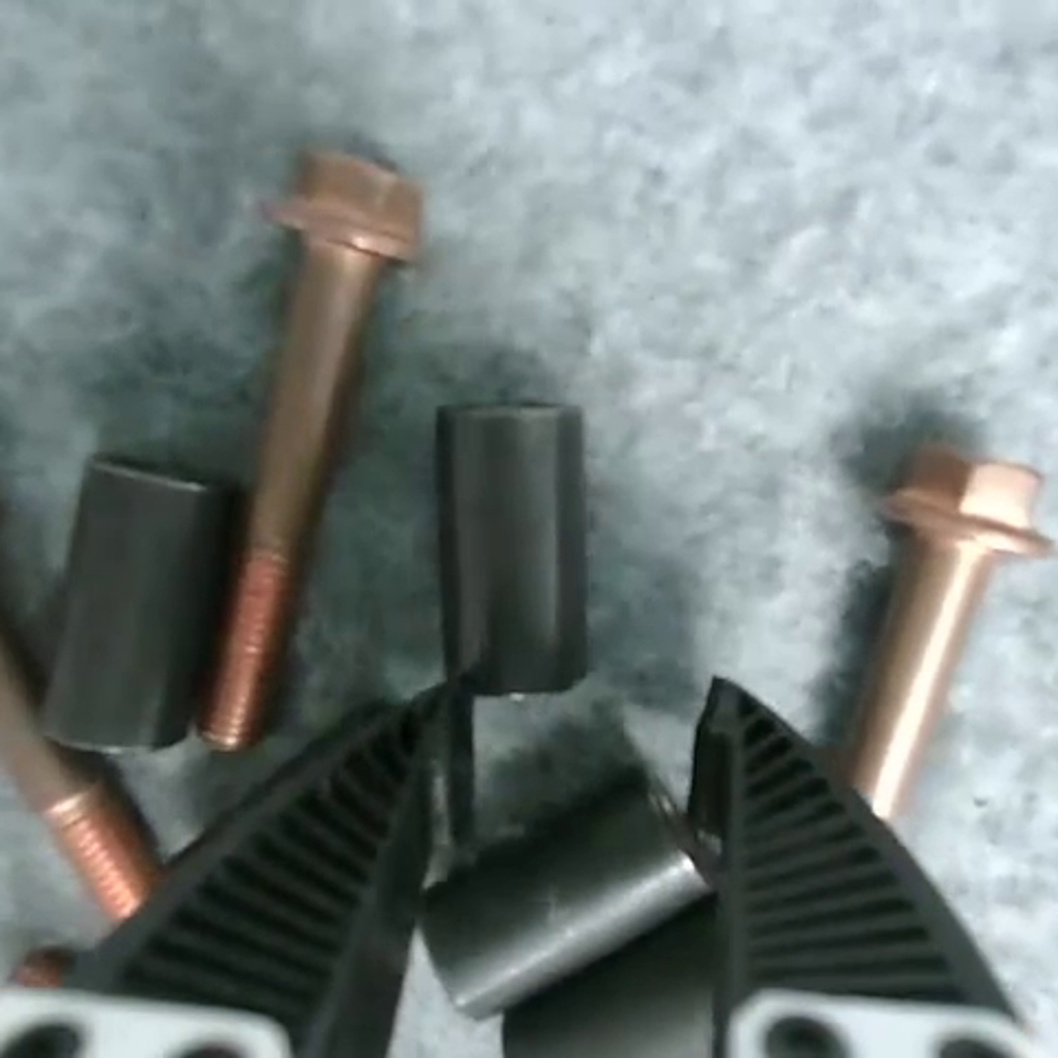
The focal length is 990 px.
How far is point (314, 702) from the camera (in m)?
0.128
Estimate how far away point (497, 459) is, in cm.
11.1
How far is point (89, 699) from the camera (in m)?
0.116
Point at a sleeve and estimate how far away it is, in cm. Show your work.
Location: (563, 895)
Edge pixels: (434, 967), (673, 834)
Span in pixels = √((673 − 434)² + (967 − 834)²) = 274 px
Actual span ≈ 3.2 cm
Depth = focal length × actual span / span in pixels = 990 × 3.2 / 274 = 11.6 cm
